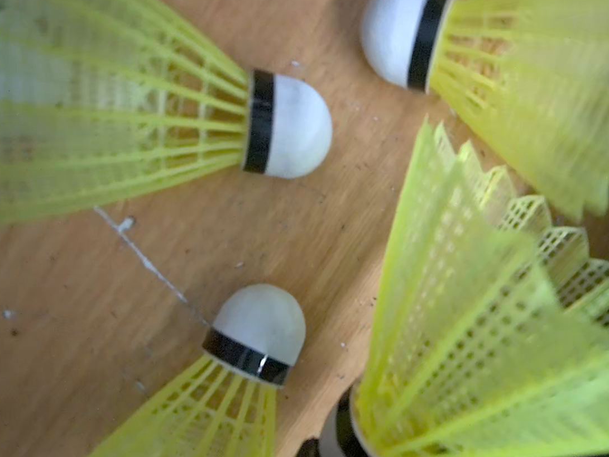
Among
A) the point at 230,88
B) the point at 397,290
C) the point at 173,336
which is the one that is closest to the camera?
the point at 397,290

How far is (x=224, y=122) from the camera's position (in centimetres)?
11.1

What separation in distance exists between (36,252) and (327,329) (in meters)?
0.093

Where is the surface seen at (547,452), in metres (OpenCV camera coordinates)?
(0.048, 0.042, 0.066)

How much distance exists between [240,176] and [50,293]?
0.067m

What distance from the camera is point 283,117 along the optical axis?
0.340ft

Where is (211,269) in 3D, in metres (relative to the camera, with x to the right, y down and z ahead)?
(-0.029, 0.013, 0.130)

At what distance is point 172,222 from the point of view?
0.422ft

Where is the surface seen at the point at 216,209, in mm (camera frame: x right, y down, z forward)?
(-27, -5, 128)

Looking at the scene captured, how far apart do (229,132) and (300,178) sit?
0.026m

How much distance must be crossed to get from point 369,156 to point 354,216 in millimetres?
20

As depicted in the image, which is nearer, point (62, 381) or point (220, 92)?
point (220, 92)

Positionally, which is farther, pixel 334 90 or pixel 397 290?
pixel 334 90

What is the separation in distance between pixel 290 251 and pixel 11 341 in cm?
8.9

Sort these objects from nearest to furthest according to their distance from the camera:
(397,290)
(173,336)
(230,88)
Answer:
(397,290) < (230,88) < (173,336)

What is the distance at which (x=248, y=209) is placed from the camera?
128 mm

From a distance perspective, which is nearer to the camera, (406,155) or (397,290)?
(397,290)

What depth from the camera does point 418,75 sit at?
10.7 cm

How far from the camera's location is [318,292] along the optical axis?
0.130 meters

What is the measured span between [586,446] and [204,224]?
11.5 cm

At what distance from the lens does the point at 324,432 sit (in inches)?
3.50

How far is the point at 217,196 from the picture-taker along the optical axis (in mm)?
128

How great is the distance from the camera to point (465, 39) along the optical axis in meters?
0.105
